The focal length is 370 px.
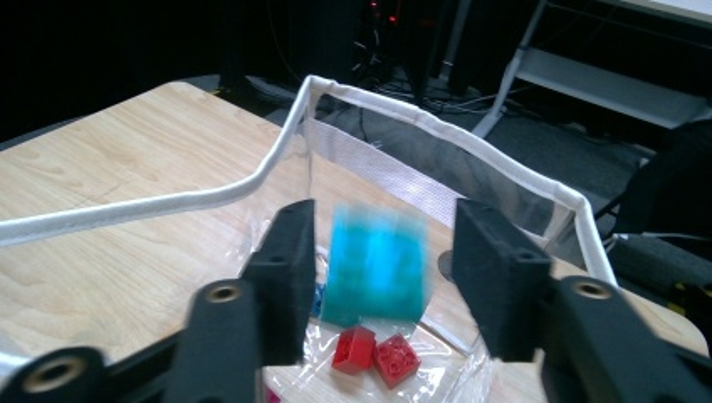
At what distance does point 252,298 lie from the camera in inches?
2.58

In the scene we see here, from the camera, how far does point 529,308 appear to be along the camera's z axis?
2.87 inches

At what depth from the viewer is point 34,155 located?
1.492 feet

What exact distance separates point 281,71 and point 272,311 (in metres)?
1.71

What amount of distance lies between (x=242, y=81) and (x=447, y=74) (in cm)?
115.0

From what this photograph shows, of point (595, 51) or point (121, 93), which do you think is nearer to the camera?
point (121, 93)

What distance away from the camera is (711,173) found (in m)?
0.72

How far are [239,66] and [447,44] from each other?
1109 mm

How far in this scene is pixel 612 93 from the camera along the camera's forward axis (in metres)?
1.58

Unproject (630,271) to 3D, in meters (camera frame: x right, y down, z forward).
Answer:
(1.013, 0.256, 1.333)

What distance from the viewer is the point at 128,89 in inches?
53.73

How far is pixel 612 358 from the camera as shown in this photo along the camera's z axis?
0.167 feet

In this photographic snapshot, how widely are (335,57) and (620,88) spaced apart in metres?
1.23

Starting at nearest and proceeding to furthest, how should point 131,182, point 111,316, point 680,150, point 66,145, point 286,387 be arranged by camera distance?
1. point 286,387
2. point 111,316
3. point 131,182
4. point 66,145
5. point 680,150

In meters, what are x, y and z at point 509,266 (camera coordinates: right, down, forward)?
(0.030, 0.013, 0.071)

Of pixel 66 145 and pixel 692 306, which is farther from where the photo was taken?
pixel 692 306

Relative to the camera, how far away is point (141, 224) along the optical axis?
1.310ft
